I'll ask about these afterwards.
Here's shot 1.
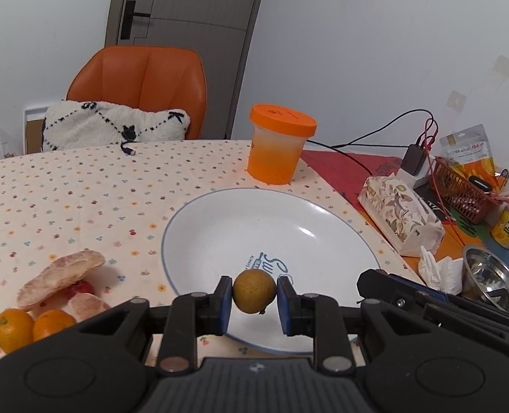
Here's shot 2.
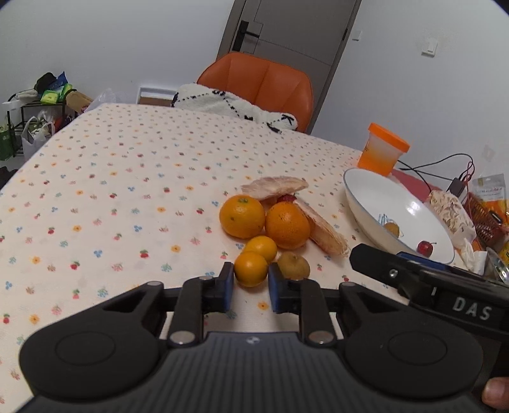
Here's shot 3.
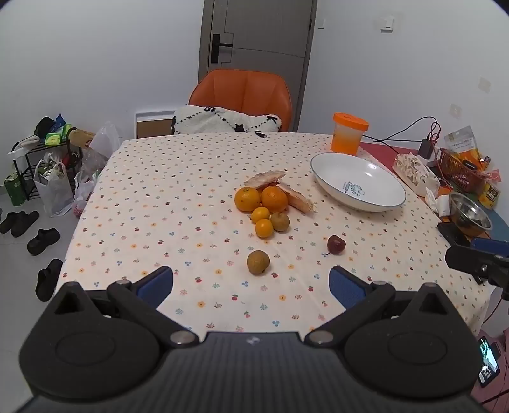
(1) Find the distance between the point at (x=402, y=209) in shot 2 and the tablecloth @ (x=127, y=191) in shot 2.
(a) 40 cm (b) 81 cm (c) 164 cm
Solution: a
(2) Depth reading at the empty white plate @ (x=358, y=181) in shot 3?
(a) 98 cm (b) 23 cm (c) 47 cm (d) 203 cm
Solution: c
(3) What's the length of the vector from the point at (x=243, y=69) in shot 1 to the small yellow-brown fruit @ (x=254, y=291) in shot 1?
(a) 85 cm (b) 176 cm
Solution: b
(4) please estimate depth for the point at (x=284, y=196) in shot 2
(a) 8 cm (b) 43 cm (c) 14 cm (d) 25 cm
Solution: d
